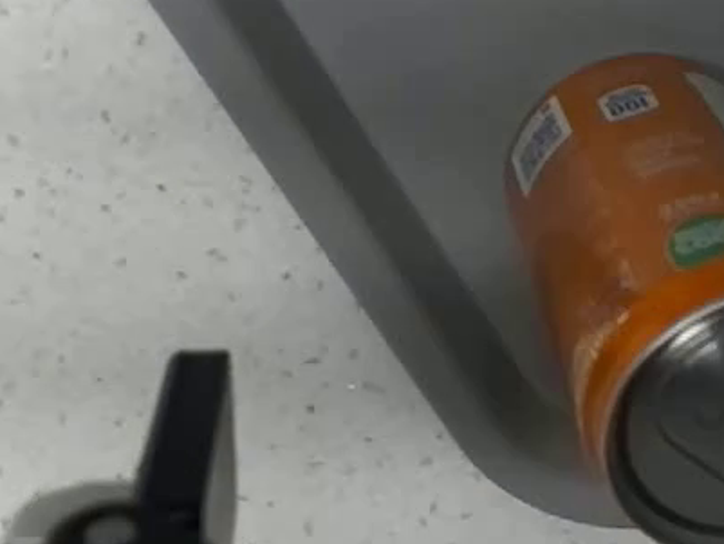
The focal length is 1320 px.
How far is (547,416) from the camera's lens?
13.13 inches

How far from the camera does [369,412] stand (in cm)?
33.5

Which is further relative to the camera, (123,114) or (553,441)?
(553,441)

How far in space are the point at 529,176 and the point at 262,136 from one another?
0.06 meters

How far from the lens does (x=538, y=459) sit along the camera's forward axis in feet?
1.08

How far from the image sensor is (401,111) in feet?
0.96

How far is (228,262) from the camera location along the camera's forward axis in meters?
0.31

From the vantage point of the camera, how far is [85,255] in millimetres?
310

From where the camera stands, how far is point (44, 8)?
28.1 cm

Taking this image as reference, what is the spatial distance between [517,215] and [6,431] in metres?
0.14

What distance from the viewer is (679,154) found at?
23.9 cm

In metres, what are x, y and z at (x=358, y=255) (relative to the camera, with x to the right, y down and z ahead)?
(-0.001, -0.004, 0.294)

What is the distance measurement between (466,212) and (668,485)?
0.10m

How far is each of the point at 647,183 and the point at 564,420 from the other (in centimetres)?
11.5

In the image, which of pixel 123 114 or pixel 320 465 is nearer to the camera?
pixel 123 114

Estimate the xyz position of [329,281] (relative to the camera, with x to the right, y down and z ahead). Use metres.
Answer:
(-0.008, 0.002, 0.317)

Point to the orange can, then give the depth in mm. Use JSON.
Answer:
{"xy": [670, 210], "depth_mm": 223}
